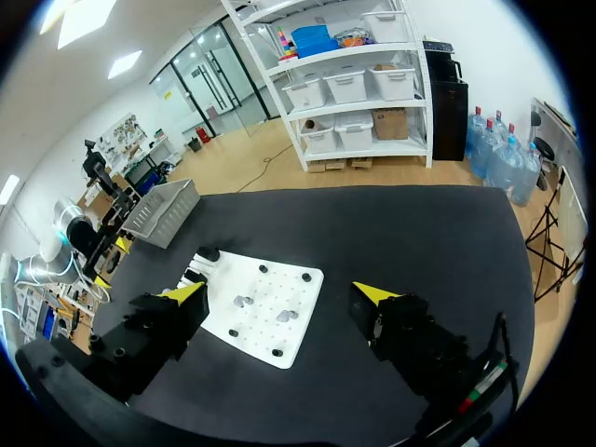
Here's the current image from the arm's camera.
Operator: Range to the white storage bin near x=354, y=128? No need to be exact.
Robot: Around 1.33 metres
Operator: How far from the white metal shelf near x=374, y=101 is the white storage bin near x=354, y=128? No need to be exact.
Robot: Around 0.29 metres
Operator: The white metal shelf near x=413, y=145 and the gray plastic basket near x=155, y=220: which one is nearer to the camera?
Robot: The gray plastic basket
